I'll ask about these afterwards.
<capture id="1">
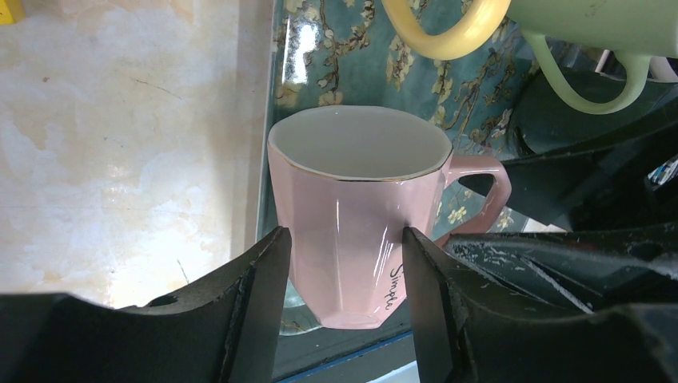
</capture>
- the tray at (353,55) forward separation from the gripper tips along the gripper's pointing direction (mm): 96
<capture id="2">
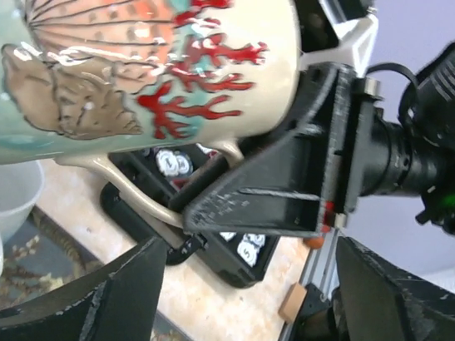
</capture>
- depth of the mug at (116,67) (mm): 129
